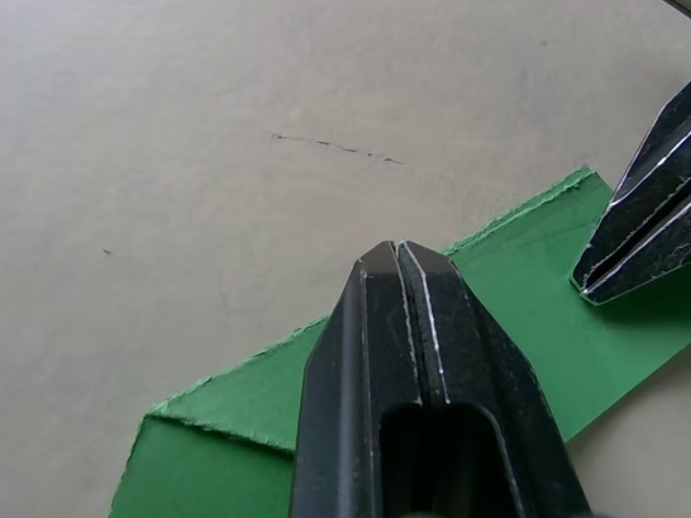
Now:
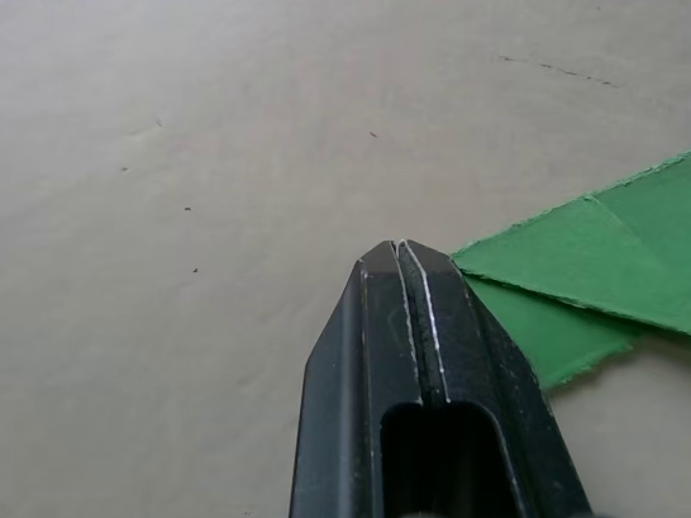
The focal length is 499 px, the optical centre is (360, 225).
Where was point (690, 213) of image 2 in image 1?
hidden
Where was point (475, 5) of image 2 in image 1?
[250, 73]
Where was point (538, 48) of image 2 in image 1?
[316, 122]
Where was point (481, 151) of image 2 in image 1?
[236, 259]
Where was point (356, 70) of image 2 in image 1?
[97, 165]
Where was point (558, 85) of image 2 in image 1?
[334, 166]
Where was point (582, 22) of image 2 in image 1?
[368, 86]
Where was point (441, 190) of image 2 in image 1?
[180, 318]
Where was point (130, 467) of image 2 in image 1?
out of view
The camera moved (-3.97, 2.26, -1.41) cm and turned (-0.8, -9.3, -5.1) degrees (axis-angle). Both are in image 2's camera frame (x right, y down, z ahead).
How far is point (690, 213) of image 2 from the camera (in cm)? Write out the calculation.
Match in image 1: hidden, so can't triangulate
Depth by eye ~ 10.8 cm
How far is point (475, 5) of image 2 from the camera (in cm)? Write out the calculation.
Match in image 1: (250, 73)
Lens distortion: small
With the camera's turn undone = (250, 73) rotated by (0.8, 9.3, 5.1) degrees = (346, 63)
Disparity in x = 346 - 475 = -129 px
Pixels from centre = 346 - 360 = -14 px
Depth = (focal length * move right - pixels from centre * move ahead) / disparity = (499 * (-3.97) - (-14) * (-1.41)) / (-129) = (-1981.03 - 19.74) / (-129) = -2000.77 / (-129) = 15.5 cm
